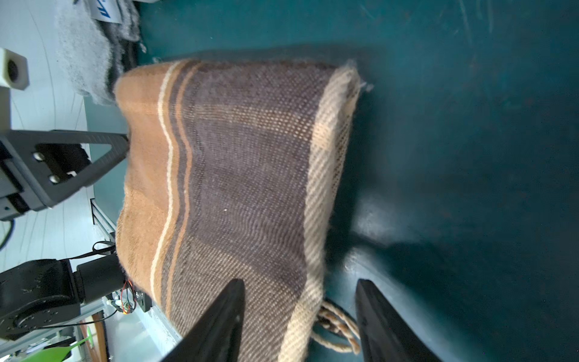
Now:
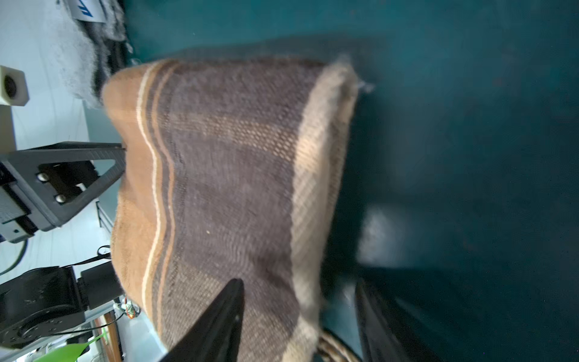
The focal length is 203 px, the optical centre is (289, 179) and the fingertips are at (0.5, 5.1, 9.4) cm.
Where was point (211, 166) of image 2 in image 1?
[232, 151]
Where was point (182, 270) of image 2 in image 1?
[195, 249]
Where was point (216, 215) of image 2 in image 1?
[234, 194]
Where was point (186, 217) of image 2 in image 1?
[202, 200]
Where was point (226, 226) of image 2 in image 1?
[244, 203]
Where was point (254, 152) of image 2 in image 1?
[275, 135]
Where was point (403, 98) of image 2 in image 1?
[395, 96]
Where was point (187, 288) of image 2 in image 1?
[200, 264]
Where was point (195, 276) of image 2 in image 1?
[209, 253]
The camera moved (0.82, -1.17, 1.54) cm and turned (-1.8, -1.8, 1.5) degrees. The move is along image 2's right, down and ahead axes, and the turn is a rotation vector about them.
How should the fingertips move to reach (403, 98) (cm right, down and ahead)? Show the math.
Match in image 1: (395, 96)
Lens distortion: small, but non-square pixels can throw off triangulation
Depth ≈ 7.5 cm
Right of the camera ≈ 4.2 cm
Down from the camera ≈ -2.8 cm
From the fingertips = (right, down, depth) − fingertips = (4.2, -2.8, 7.5) − (0.5, 5.1, 9.4) = (3.7, -7.9, -1.9) cm
If I closed now, would that point be between the fingertips? no
